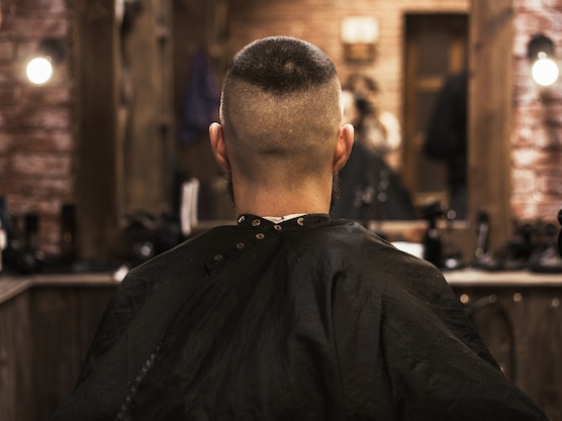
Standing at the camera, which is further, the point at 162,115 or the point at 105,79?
the point at 162,115

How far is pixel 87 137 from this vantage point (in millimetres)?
3591

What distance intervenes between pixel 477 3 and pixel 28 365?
7.73 ft

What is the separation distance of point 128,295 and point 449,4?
19.7ft

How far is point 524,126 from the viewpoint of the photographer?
11.8ft

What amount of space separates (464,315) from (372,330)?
0.21m

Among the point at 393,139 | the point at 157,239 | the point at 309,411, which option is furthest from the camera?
the point at 393,139

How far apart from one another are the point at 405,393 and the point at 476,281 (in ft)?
6.21

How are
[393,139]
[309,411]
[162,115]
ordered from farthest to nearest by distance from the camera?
[393,139] → [162,115] → [309,411]

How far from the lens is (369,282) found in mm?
1422

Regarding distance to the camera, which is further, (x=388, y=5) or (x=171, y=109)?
(x=388, y=5)

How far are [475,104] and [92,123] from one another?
1.64 metres

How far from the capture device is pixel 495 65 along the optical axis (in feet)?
11.8

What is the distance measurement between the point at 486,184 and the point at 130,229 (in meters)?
1.53

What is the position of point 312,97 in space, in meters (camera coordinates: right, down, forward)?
(0.06, -0.20, 1.53)

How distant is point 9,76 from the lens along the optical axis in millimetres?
3543

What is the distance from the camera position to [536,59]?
3.46m

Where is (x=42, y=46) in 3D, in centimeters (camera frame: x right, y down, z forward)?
(-98, -67, 347)

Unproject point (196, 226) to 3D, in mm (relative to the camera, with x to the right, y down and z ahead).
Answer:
(-376, 72, 3765)

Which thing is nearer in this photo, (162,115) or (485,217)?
(485,217)

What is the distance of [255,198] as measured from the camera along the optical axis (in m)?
1.55

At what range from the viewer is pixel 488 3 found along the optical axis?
360 centimetres

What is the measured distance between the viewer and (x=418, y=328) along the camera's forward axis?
55.2 inches
